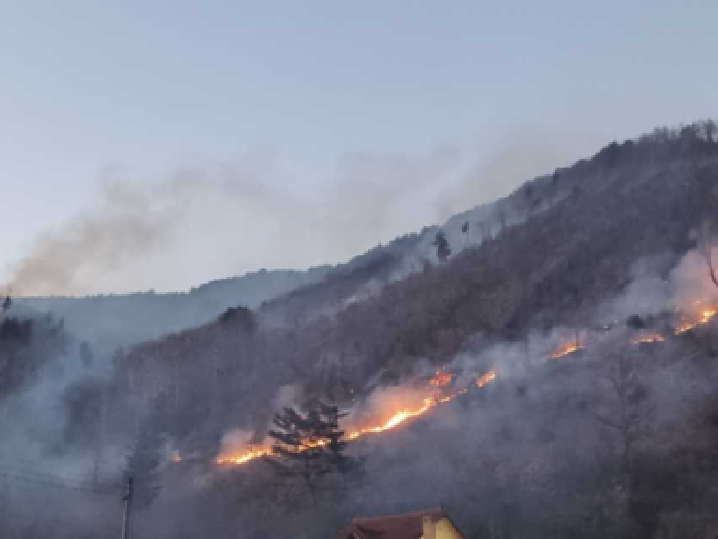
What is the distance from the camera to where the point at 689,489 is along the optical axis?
80.3m

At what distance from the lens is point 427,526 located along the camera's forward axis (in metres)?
70.5

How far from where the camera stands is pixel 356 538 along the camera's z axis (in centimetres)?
7353

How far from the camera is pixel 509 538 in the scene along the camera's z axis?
79.2m
